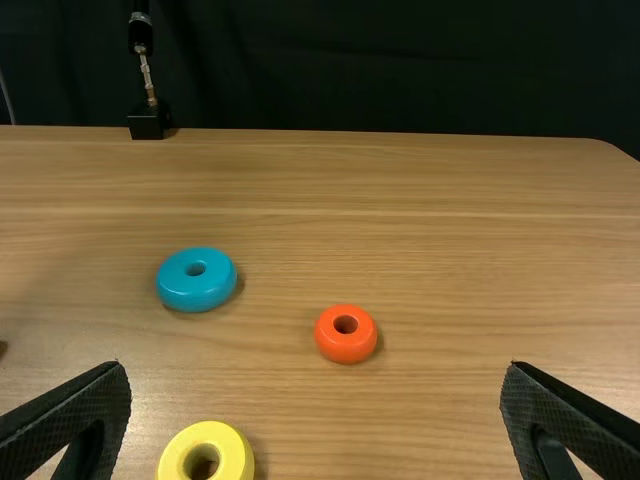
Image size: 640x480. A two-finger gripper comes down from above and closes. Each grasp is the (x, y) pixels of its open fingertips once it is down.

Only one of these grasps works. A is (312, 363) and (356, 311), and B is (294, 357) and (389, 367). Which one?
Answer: A

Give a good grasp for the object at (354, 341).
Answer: [[299, 334], [389, 347]]

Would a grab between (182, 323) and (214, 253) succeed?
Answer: Yes

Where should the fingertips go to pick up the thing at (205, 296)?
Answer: [[144, 297], [248, 274]]

